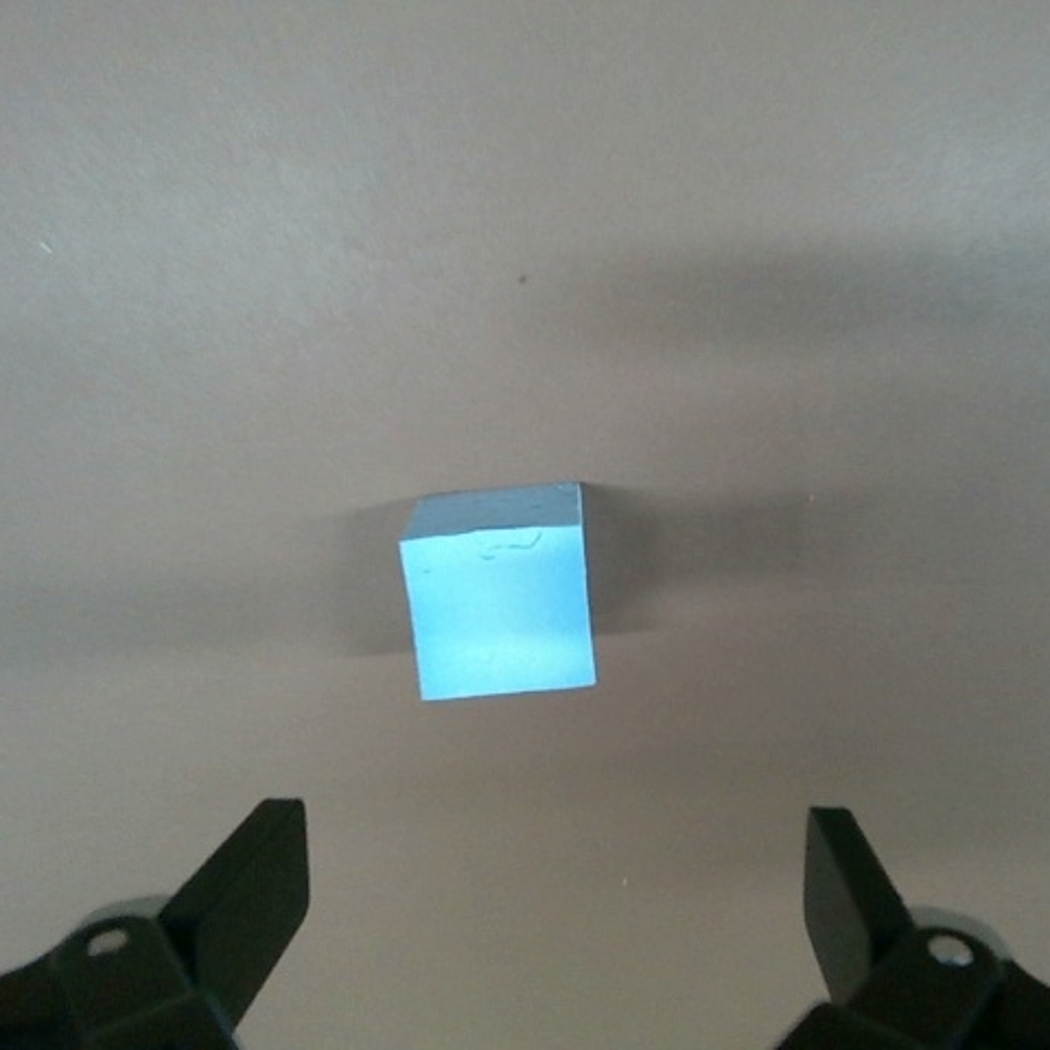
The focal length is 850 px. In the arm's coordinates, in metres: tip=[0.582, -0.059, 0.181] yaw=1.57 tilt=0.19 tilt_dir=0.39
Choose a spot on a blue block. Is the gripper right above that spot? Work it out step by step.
Blue block: at (495, 558)
Where the gripper would land: (551, 619)
Offset right in the image ≈ -0.017 m
Offset up in the image ≈ 0.022 m
Image right, in the arm's axes = (cos(yaw), sin(yaw)) = (cos(1.57), sin(1.57)) = (0.001, 1.000)
Image up, in the arm's axes = (-sin(yaw), cos(yaw)) = (-1.000, 0.001)
Move = offset right × image right + offset up × image up = -0.017 × (0.001, 1.000) + 0.022 × (-1.000, 0.001) = (-0.022, -0.017) m
New position = tip + move = (0.582, -0.059) + (-0.022, -0.017) = (0.560, -0.076) m
Distance to move = √((-0.022)² + (-0.017)²) = 0.028 m
Lined up (within 0.02 m)? 0.028 ≥ 0.02, so no
